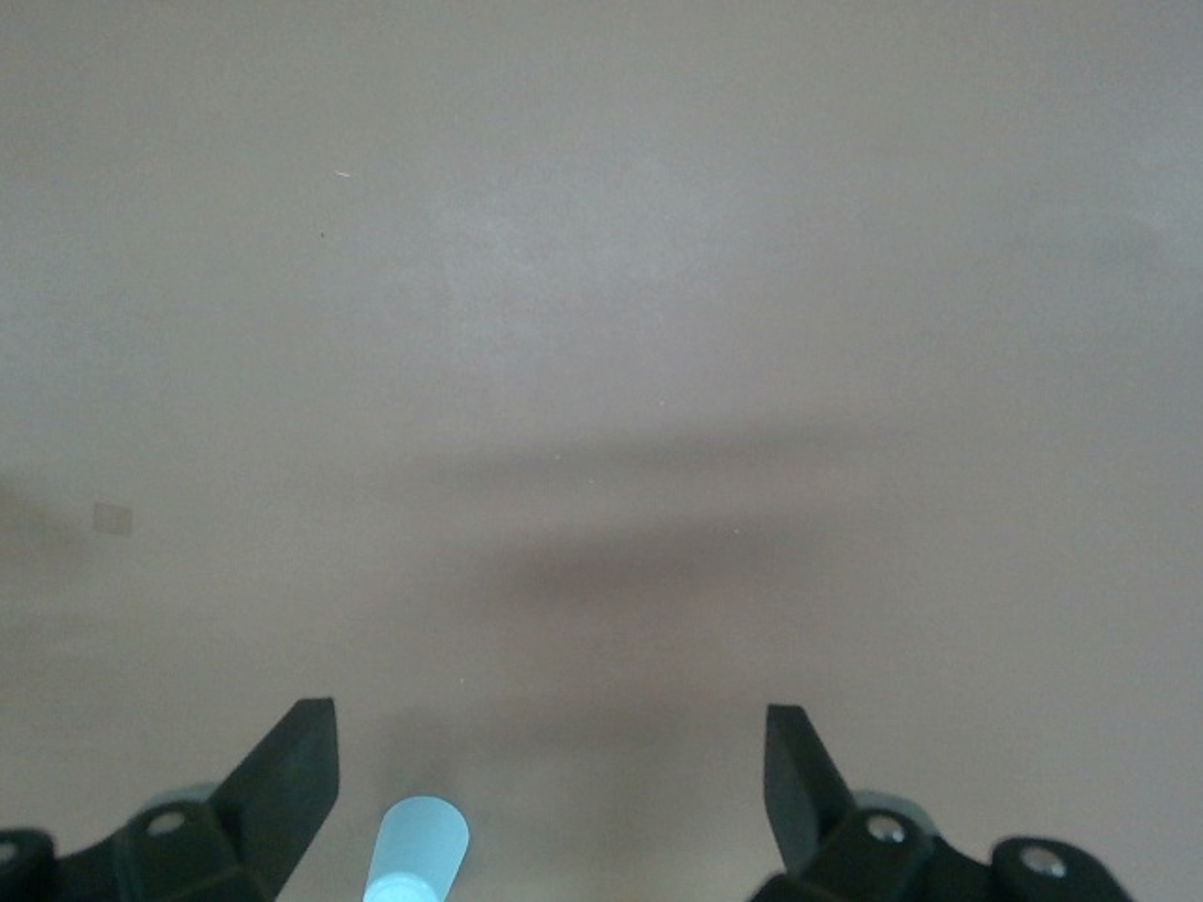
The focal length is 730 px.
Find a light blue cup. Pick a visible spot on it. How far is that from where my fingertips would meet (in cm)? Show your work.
Where the fingertips would meet: pixel (558, 718), depth: about 16.4 cm
Light blue cup: pixel (418, 850), depth: about 56.2 cm
Ahead = object depth - fingertip depth = 56.2 - 16.4 = 39.8 cm
Right of the fingertips: about -13.6 cm
Down from the fingertips: about 24.9 cm
Distance = sqrt(ahead^2 + right^2 + down^2) = sqrt(39.8^2 + (-13.6)^2 + 24.9^2) = 48.9 cm
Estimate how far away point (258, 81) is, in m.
0.519
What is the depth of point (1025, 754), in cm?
62.1
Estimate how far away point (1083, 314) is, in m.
0.560
